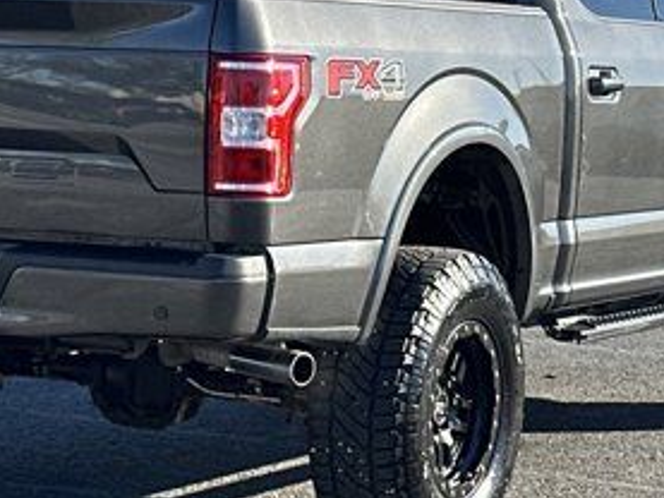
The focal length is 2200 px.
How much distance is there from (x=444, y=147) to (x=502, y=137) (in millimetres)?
358

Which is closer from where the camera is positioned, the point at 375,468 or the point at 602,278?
the point at 375,468

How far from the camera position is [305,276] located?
551cm

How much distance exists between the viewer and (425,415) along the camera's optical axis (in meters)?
5.92

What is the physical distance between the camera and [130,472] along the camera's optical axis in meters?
7.36

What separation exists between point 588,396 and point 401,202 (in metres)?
3.67

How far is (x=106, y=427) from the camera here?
8171mm

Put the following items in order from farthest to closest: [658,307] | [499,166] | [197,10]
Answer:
[658,307] > [499,166] > [197,10]

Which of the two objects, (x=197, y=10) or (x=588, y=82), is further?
(x=588, y=82)

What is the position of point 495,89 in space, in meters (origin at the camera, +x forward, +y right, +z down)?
(6.37, 0.47, -0.46)

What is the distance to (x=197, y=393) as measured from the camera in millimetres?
6225

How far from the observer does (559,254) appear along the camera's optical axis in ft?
22.7

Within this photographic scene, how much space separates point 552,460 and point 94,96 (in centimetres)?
299

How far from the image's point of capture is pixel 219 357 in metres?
5.61

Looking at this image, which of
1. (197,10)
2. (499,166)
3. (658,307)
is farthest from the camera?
(658,307)

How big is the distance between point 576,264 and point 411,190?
1.26 metres

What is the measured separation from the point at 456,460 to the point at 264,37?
1.60 meters

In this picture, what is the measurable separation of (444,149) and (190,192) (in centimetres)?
97

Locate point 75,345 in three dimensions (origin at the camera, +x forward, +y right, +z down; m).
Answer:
(5.86, -0.68, 0.26)

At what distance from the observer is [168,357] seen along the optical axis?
225 inches

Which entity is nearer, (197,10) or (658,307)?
(197,10)

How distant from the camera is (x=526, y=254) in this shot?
671cm

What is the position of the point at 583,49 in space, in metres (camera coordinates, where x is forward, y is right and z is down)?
(6.94, 0.79, -0.63)
